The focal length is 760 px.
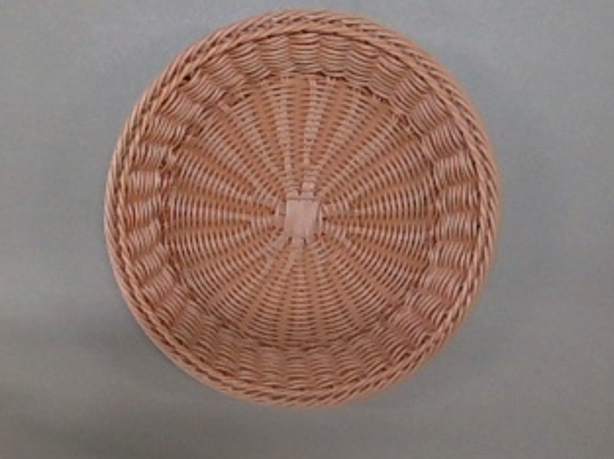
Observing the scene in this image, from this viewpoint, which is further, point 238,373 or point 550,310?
point 550,310

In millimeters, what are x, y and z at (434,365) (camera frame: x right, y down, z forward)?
(106, 116, 642)

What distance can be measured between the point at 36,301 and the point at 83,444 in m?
0.13

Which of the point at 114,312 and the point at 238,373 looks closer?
the point at 238,373

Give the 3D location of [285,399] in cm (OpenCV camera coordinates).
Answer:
(-1.7, 13.2, 57.9)

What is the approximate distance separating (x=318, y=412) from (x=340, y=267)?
129mm

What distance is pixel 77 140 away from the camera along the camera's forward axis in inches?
24.11

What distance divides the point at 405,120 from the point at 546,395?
10.23 inches

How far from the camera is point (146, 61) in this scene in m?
0.61

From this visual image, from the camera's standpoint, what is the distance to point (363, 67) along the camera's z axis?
1.926ft

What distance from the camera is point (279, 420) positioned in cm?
64.2

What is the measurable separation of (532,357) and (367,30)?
0.30 m

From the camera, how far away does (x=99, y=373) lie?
633 millimetres

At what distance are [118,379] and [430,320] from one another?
0.27 m

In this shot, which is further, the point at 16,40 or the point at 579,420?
the point at 579,420

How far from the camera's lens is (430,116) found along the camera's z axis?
59.2cm

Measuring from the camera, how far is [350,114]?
0.61 m

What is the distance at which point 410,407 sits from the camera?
2.115 feet

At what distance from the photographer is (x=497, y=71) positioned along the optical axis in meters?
0.62

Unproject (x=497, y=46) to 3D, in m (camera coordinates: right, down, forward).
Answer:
(0.144, -0.138, 0.617)

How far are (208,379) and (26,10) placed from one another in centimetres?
32.1
